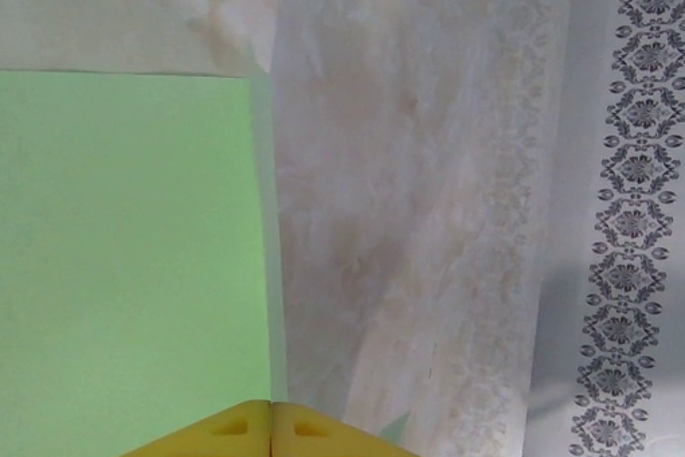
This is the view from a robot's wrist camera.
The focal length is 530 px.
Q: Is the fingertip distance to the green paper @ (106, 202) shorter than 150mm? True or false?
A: true
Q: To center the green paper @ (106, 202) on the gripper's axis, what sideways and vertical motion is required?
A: 37mm left, 26mm up
